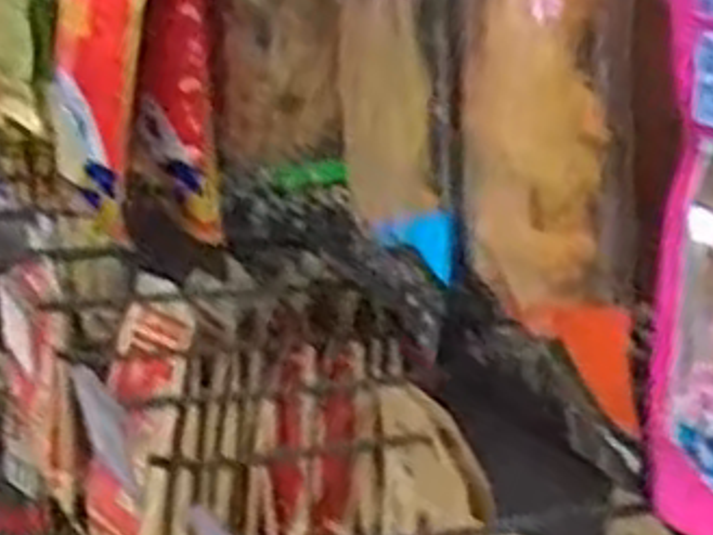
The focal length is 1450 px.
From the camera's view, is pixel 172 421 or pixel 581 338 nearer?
pixel 581 338

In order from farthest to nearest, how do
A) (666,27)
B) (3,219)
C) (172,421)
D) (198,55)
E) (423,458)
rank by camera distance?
(3,219), (172,421), (198,55), (423,458), (666,27)

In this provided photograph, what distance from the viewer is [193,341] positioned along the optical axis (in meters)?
0.986

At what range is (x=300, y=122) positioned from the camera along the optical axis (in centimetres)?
84.4

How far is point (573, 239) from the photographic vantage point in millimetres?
498

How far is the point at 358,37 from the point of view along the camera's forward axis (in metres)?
0.686

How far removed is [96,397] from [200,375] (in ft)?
0.307

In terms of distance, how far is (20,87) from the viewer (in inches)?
48.77

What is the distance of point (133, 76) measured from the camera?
86.9 centimetres

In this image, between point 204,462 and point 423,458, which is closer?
point 423,458

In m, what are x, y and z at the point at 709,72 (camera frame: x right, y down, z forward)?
(0.103, -0.057, 0.435)

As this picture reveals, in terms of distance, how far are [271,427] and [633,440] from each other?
55.2cm

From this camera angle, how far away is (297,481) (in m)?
1.045

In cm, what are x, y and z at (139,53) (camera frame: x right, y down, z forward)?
(-13.1, -13.0, 87.1)

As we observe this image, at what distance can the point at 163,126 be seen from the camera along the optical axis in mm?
893

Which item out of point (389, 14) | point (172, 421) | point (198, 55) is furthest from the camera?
point (172, 421)

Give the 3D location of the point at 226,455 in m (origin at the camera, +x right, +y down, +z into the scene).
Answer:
(-0.091, 0.132, 1.018)

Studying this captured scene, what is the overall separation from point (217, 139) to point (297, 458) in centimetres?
26.1

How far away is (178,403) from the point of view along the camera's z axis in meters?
0.989

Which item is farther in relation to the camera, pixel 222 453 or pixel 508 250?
pixel 222 453

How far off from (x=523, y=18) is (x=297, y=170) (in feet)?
1.173

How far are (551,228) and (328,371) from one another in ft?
1.784

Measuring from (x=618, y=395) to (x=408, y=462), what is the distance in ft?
1.018
